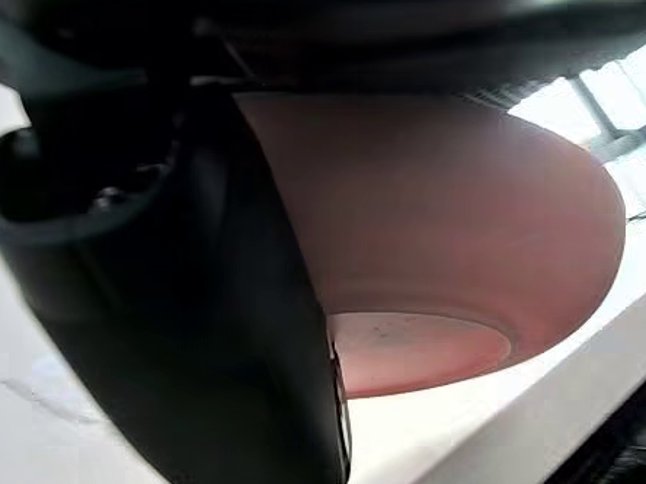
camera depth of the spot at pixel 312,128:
7.3 centimeters
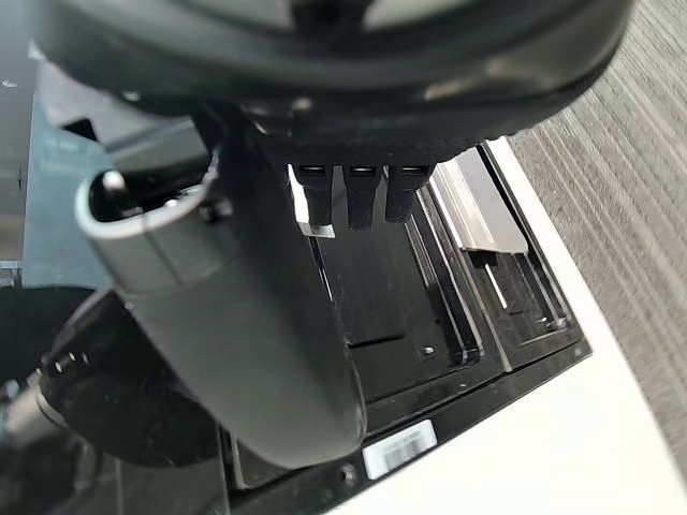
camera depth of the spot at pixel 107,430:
10.0 centimeters
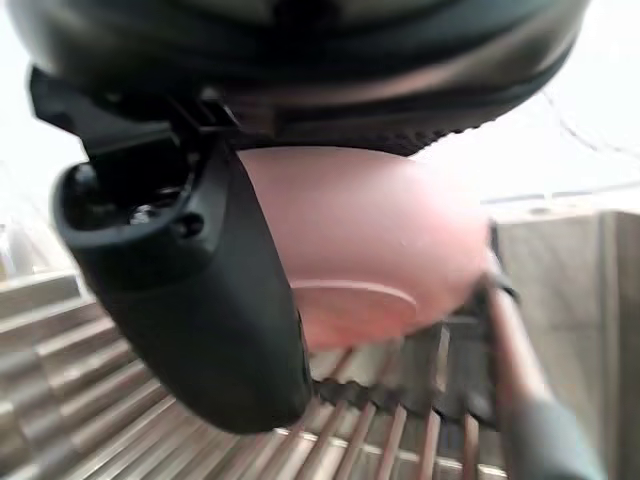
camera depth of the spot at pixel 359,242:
8.4 centimeters
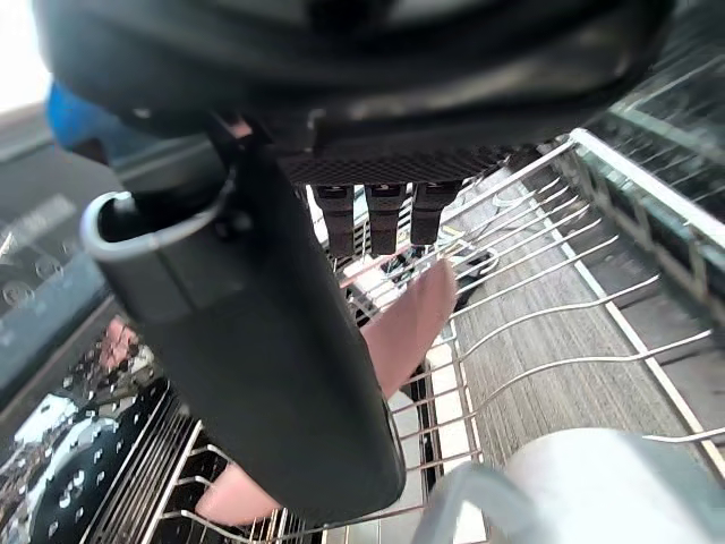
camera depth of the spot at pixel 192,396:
6.1 centimeters
